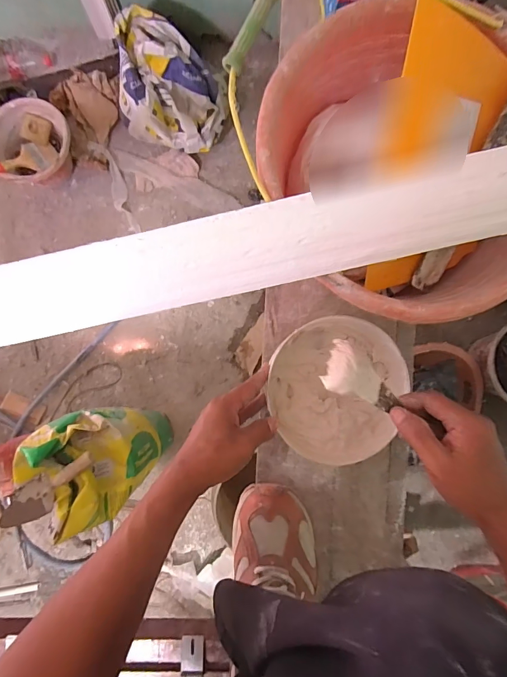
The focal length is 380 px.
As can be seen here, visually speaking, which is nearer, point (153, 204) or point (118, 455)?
point (118, 455)

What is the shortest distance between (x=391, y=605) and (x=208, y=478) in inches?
9.05

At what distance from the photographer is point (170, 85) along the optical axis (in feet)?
3.821

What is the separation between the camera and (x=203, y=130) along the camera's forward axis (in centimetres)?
123.1

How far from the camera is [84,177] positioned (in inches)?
51.89

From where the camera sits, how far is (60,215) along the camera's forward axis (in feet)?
4.349

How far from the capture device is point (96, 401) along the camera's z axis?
4.268 ft

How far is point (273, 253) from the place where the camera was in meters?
0.328

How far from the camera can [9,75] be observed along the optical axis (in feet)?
4.385

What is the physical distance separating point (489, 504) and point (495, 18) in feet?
1.395

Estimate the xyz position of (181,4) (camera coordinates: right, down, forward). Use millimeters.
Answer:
(-223, -1031, 1215)

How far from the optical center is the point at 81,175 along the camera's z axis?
1318 millimetres

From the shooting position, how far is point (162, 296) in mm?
330

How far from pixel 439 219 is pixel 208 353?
1.055 metres

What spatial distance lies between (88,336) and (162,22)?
0.942 metres

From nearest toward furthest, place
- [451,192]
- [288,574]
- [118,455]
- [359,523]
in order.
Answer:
[451,192] → [288,574] → [359,523] → [118,455]

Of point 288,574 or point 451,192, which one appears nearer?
point 451,192

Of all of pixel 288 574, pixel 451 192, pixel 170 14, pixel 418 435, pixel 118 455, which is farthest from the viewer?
pixel 170 14

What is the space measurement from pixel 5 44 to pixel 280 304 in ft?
4.962

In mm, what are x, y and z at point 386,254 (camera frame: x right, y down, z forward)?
(113, -71, 332)

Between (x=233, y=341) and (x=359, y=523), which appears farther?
(x=233, y=341)

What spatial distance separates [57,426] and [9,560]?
0.666 metres

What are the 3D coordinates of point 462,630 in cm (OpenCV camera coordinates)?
(8.1, 11.3, 14.8)
